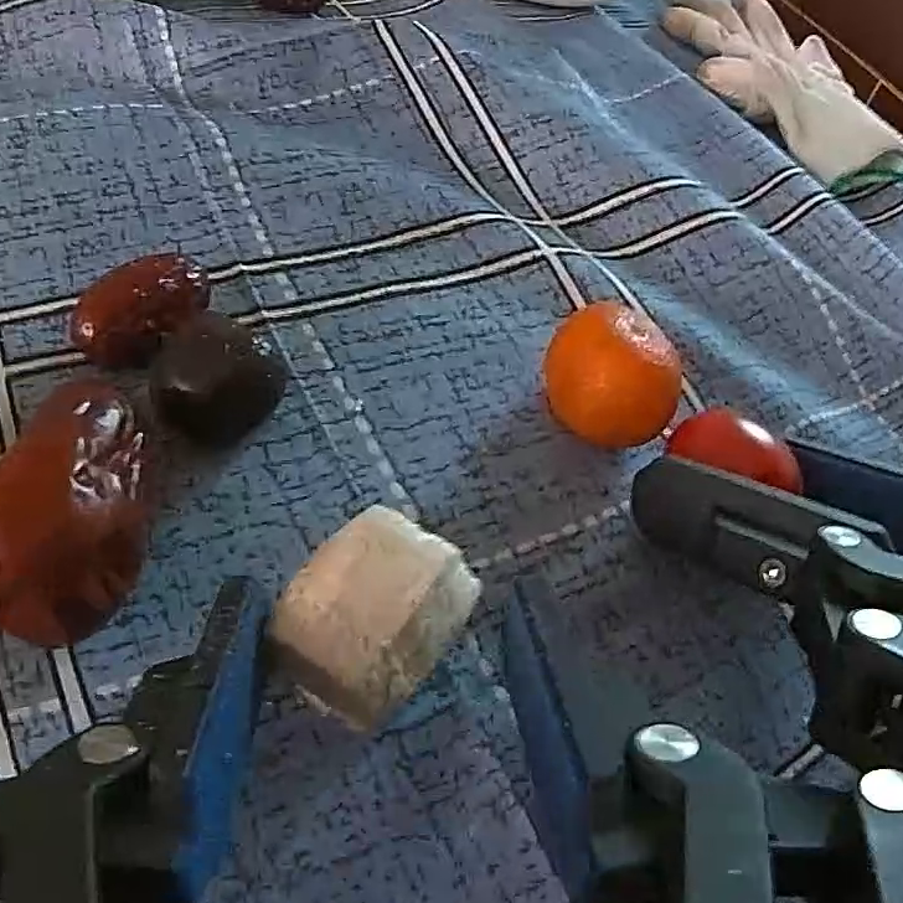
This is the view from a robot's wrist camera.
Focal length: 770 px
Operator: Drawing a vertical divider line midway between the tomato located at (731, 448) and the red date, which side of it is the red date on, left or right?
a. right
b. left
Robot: b
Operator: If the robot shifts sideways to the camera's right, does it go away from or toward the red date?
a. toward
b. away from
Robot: b
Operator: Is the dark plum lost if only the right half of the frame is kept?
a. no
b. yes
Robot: b
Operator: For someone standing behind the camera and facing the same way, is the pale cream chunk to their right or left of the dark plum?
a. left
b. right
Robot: b
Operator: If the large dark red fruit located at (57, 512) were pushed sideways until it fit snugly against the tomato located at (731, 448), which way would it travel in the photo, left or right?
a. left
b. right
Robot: b
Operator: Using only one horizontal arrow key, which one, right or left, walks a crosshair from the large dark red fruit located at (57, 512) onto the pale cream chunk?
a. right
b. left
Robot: a
